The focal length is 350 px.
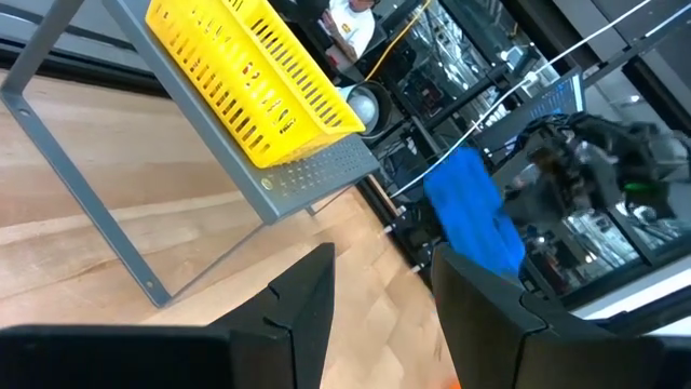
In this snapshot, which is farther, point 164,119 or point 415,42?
point 415,42

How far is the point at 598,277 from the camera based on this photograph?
2.61m

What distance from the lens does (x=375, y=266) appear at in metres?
0.61

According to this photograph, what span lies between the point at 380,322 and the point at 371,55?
76.38 inches

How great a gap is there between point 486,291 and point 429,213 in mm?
723

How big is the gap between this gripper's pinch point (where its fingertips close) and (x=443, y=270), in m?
0.02

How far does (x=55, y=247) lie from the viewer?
0.24m

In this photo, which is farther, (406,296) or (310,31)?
(310,31)

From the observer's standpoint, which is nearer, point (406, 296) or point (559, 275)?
point (406, 296)

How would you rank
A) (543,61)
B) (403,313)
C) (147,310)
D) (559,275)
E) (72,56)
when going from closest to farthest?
(147,310) → (72,56) → (403,313) → (543,61) → (559,275)

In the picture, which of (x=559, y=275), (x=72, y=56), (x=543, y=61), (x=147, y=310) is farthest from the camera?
(x=559, y=275)

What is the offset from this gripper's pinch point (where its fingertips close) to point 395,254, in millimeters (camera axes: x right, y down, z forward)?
(87, 97, 609)

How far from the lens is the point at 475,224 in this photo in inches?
17.38

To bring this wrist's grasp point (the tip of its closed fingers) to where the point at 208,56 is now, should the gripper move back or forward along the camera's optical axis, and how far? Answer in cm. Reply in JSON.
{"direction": "forward", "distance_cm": 10.8}

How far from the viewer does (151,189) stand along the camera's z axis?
1.094 ft

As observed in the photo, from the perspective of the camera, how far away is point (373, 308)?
51.6 cm

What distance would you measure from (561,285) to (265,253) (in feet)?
9.87

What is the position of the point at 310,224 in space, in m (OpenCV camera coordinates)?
(-0.057, 0.040, 0.525)

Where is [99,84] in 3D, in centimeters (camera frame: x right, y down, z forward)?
(-26.3, -11.9, 36.5)

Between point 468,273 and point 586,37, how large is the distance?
88.60 inches

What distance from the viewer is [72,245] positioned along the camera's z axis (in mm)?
247

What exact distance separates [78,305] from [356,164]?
0.29 m

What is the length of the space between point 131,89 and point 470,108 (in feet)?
3.85

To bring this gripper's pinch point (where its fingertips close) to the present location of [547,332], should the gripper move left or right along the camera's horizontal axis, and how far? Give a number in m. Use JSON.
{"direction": "right", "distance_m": 0.023}

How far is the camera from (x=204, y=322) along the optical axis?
0.951 feet

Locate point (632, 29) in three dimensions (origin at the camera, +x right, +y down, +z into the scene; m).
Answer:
(1.415, -0.837, 1.726)

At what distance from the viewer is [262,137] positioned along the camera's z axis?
22.1 cm
